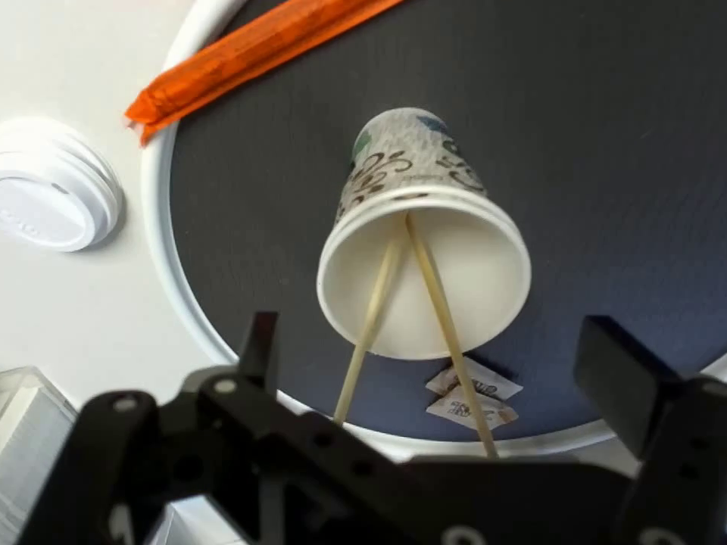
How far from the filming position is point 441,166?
23.7cm

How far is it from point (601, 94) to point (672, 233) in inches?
4.48

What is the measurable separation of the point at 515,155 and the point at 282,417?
10.69 inches

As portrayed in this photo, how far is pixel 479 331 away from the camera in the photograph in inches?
9.82

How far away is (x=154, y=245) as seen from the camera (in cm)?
35.6

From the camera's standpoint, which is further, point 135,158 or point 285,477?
point 135,158

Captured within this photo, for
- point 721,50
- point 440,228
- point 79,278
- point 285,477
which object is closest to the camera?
point 285,477

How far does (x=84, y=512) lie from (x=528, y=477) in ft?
0.228

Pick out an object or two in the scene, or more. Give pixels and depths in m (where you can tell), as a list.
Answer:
- sticks (450, 333): 0.242 m
- cup (413, 163): 0.236 m
- clear box (0, 455)

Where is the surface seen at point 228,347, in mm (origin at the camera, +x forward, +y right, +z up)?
(433, -107, -59)

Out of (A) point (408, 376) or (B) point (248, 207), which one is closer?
(B) point (248, 207)

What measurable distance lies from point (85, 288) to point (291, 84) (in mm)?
245

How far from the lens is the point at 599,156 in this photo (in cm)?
33.2

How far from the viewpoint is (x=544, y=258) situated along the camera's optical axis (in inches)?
14.94

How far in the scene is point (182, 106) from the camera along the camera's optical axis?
29.7 centimetres

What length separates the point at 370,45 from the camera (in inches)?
11.40

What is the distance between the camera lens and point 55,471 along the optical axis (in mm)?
86

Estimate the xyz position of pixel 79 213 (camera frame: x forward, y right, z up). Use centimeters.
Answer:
(34.9, -18.5, 3.8)
